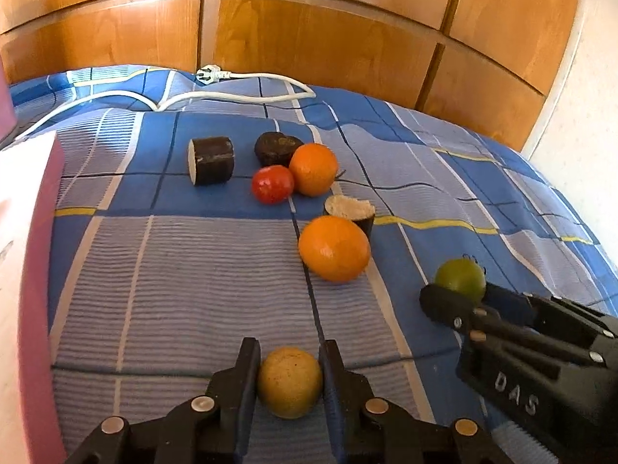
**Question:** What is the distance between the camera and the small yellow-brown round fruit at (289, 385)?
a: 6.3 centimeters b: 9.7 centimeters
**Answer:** b

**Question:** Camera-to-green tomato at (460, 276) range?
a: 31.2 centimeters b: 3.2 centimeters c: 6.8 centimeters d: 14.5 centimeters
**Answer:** d

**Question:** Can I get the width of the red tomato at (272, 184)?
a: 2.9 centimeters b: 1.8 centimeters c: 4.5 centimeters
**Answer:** a

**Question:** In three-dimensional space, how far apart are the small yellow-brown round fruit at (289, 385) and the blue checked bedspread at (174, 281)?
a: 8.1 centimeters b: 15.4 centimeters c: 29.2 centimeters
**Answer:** a

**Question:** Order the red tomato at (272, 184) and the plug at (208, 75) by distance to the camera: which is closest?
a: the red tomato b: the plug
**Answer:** a

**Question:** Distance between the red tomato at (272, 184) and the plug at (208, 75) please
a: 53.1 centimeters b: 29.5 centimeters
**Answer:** b

